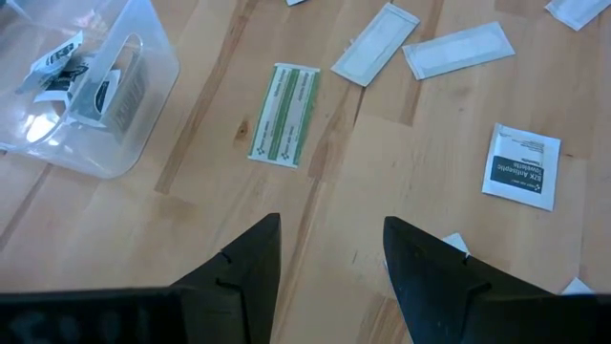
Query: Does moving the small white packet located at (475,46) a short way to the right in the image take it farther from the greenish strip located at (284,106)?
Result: Yes.
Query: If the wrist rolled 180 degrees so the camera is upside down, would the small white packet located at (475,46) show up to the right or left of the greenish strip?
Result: Left.
